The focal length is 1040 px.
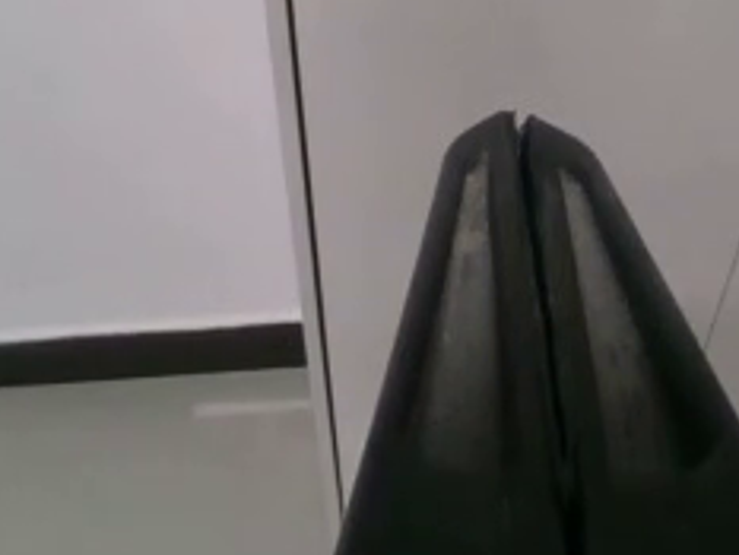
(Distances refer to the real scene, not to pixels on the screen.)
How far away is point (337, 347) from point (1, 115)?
386mm

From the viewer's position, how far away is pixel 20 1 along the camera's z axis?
76.1cm

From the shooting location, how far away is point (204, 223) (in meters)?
0.954

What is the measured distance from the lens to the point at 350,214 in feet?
1.760

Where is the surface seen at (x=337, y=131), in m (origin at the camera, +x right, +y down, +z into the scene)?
(-0.014, -0.069, 0.489)

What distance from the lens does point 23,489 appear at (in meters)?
1.044

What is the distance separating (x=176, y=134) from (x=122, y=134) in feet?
0.142

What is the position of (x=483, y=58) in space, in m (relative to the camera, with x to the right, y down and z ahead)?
(0.052, -0.099, 0.465)

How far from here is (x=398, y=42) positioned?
1.483 feet

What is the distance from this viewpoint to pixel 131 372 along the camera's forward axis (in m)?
1.103

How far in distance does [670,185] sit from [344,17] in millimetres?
210

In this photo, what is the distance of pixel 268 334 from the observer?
1074 mm

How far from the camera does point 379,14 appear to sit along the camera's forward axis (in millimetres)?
440

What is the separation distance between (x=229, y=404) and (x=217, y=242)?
19.8 cm

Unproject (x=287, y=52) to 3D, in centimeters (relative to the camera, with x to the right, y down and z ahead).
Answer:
(-3.5, -9.6, 44.4)

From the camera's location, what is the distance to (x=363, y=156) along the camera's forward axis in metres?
0.504
